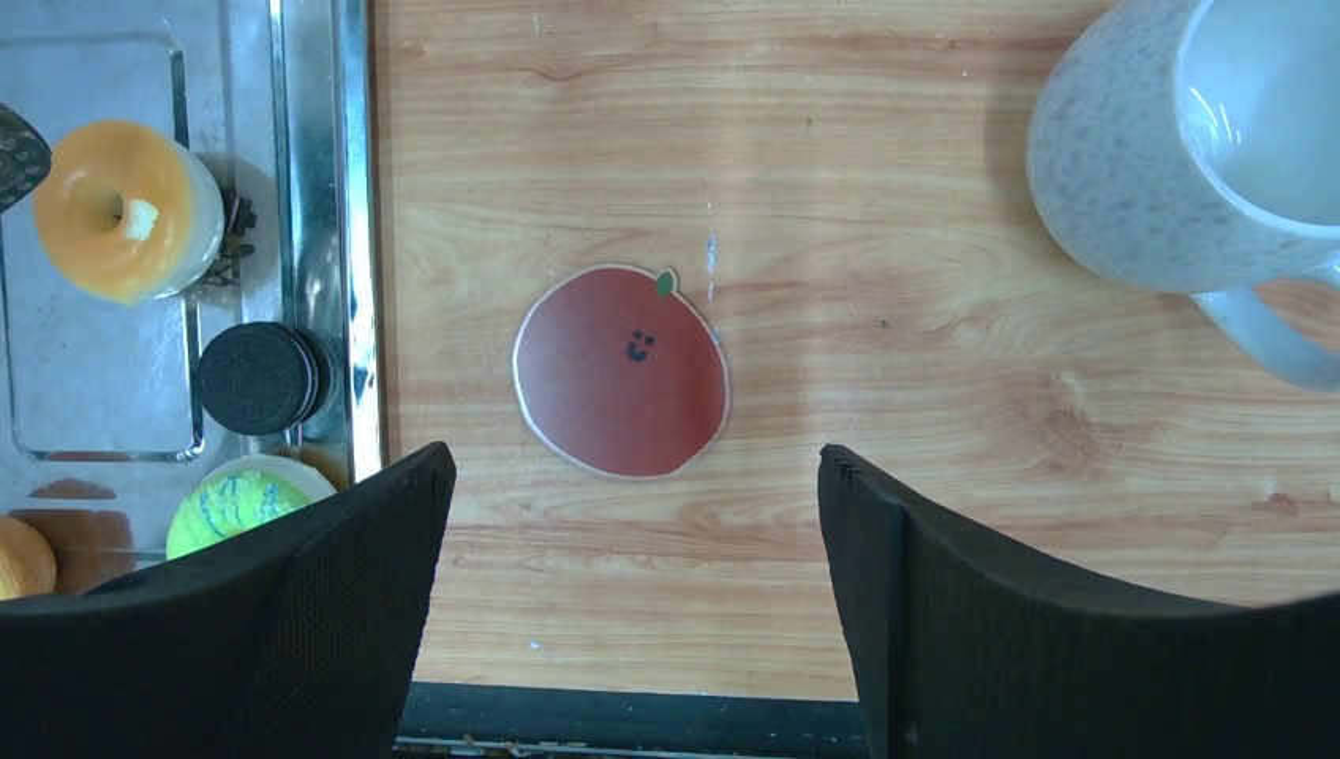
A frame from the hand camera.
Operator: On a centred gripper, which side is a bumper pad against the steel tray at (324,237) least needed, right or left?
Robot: right
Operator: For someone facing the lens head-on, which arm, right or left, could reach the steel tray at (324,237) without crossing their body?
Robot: right
